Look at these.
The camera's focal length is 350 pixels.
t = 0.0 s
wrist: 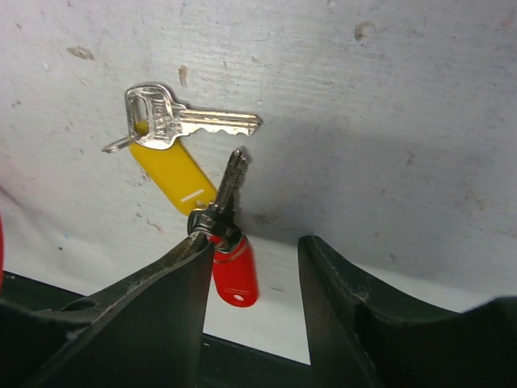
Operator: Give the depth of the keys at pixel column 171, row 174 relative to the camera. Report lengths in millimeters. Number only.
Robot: 149
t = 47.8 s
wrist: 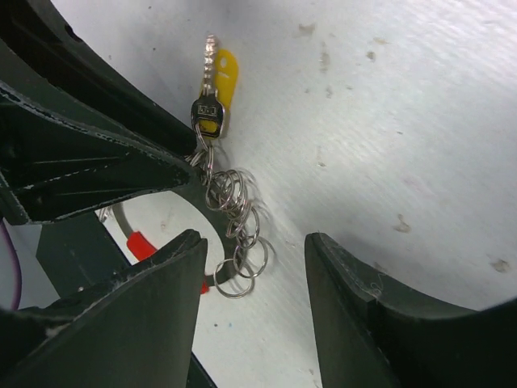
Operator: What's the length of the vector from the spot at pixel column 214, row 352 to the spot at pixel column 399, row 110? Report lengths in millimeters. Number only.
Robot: 192
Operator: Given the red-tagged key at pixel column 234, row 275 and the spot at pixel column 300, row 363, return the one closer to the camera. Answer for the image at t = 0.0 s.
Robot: red-tagged key at pixel column 234, row 275
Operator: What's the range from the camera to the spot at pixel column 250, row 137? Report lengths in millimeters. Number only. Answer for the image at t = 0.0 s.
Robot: 131
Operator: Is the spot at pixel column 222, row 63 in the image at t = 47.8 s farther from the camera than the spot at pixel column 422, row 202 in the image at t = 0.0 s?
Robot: yep
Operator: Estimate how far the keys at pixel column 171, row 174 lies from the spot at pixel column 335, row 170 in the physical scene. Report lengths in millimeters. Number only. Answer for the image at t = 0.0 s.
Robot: 68
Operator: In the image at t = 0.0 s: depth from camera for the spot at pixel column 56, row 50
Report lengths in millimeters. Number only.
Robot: 134
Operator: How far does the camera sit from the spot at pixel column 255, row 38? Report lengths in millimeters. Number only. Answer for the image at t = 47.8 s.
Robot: 173
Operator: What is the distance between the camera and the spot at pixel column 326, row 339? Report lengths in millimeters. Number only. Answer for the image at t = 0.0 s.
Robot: 87
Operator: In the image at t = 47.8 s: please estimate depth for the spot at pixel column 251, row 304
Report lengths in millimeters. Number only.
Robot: 208
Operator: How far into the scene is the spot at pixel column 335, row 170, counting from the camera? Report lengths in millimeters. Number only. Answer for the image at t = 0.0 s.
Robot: 130
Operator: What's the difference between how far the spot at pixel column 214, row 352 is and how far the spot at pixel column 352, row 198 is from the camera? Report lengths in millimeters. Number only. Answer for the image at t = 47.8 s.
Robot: 80
